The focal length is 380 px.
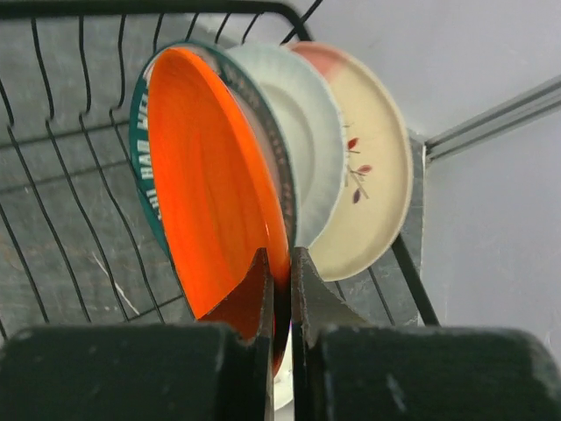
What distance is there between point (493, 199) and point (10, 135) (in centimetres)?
55.7

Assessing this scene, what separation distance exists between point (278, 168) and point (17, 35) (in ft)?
0.993

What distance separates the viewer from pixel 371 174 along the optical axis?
0.300 m

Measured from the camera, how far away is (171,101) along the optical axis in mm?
186

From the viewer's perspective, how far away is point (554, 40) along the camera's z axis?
0.417m

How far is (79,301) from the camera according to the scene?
32.4cm

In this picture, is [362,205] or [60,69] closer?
[362,205]

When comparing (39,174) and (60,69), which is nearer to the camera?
(39,174)

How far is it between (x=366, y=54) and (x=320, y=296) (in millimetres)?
460

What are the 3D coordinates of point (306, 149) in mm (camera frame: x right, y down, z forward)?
(20, -46, 289)

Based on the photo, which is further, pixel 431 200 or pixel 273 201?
pixel 431 200

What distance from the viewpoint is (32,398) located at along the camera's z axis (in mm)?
31

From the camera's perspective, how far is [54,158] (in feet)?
1.123

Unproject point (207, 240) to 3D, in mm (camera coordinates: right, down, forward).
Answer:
(-41, 17, 213)

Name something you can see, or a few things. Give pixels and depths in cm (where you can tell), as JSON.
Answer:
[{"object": "orange plate", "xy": [212, 202], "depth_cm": 19.8}, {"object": "pink-cream plate", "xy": [370, 175], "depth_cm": 30.0}, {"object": "white plate", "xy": [305, 140], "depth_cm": 28.9}, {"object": "teal-rimmed plate", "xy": [148, 189]}]

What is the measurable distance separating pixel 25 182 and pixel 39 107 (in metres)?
0.073

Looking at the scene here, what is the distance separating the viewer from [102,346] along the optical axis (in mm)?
33

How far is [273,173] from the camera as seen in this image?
237 mm
